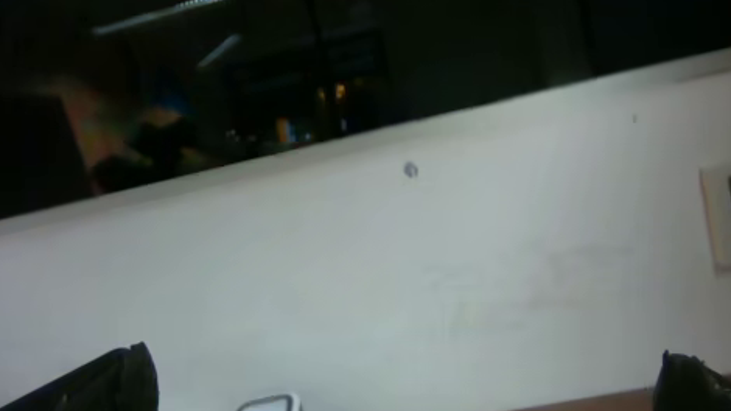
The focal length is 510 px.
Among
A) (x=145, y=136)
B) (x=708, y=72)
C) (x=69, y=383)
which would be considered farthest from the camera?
(x=145, y=136)

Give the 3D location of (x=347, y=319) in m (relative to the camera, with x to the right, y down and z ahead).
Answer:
(-0.022, 0.149, 0.667)

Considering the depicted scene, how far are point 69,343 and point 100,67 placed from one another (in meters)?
0.384

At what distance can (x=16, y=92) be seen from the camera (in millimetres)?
699

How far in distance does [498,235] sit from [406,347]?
0.189 metres

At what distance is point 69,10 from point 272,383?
56.1 centimetres

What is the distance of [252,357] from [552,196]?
44.6cm

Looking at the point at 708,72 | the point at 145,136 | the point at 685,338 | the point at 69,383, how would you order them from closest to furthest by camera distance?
the point at 69,383
the point at 708,72
the point at 685,338
the point at 145,136

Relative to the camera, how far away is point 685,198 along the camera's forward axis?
22.99 inches

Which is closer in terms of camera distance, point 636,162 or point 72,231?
point 636,162

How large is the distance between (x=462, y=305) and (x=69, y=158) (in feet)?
1.846

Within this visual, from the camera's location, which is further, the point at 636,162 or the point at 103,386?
the point at 636,162

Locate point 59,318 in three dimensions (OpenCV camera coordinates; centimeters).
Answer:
(-42.5, 15.7, 72.7)

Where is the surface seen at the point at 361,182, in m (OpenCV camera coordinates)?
(-0.004, -0.029, 0.644)

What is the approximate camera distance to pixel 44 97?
0.694 m

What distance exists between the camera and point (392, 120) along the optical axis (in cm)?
63.1

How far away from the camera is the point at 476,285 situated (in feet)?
2.092

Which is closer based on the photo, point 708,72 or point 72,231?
point 708,72

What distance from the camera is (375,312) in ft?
2.168

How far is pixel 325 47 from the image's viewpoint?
62.9cm

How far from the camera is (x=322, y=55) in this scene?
0.632 meters

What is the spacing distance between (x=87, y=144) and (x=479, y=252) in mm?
540

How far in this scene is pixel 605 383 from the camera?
2.061 feet
